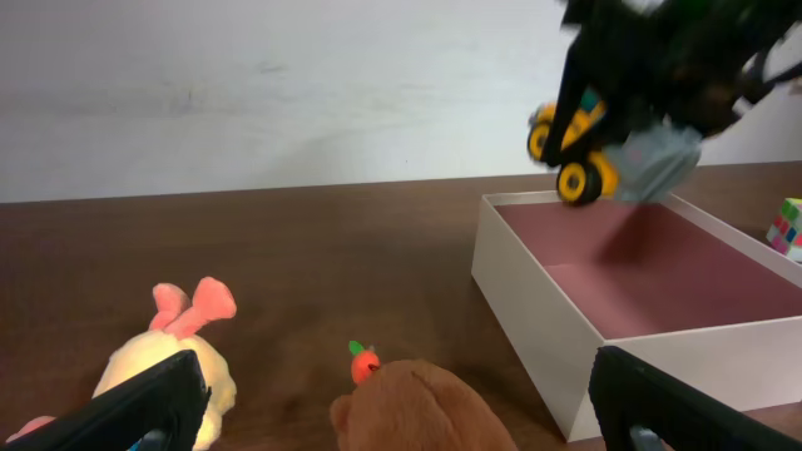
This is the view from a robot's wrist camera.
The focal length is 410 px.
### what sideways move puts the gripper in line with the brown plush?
Right: 0.6 cm.

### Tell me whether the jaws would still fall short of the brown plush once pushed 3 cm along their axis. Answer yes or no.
Yes.

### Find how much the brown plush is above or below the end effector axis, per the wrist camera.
Down: 8.6 cm.

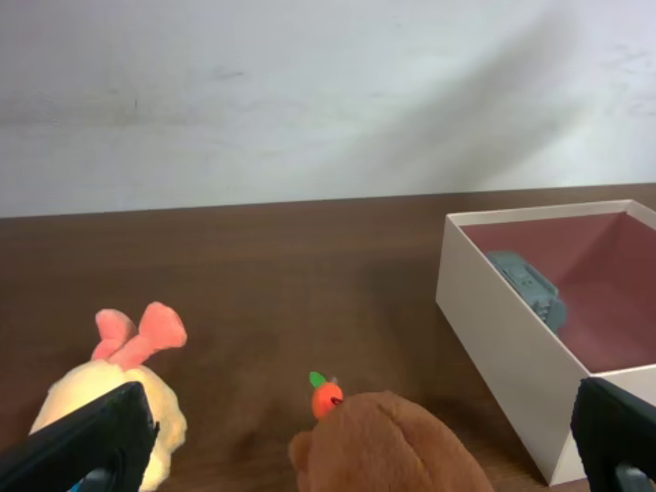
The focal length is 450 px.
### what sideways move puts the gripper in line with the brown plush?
Right: 0.6 cm.

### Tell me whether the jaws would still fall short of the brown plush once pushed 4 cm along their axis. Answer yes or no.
Yes.

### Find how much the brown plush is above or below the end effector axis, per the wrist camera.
Down: 8.7 cm.

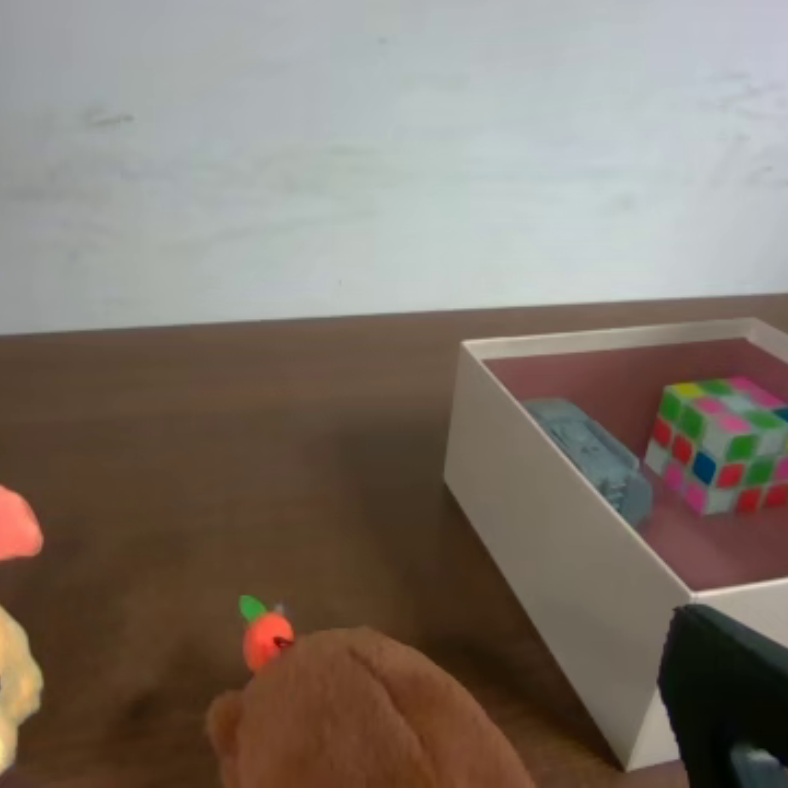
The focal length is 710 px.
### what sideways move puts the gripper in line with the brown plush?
Right: 0.6 cm.

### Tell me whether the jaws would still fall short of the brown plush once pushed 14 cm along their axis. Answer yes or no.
No.

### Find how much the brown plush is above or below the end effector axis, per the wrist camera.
Down: 8.7 cm.

